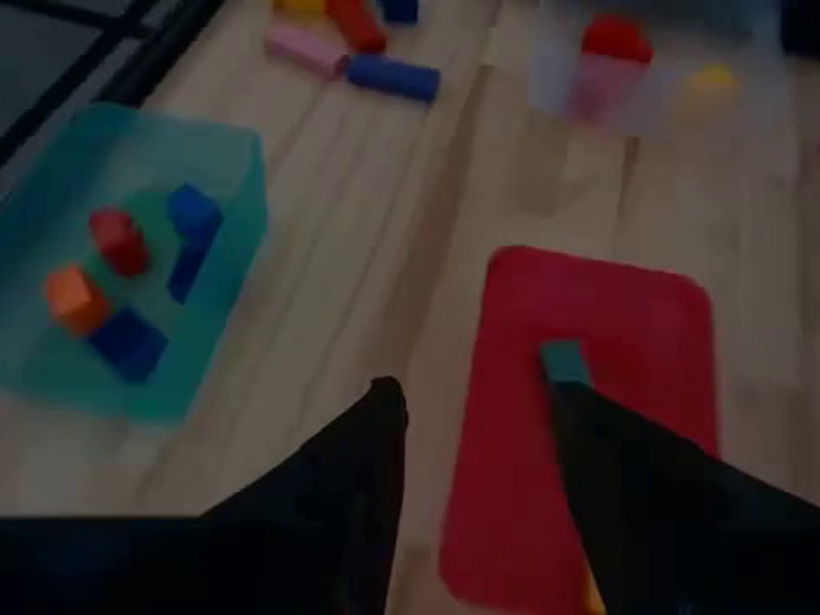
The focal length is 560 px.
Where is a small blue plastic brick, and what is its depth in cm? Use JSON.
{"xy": [380, 74], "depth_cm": 45.7}
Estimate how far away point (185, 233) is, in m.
0.356
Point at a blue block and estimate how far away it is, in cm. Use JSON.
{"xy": [128, 342], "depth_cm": 32.0}
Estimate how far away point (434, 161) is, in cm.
43.0
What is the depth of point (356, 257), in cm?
38.3
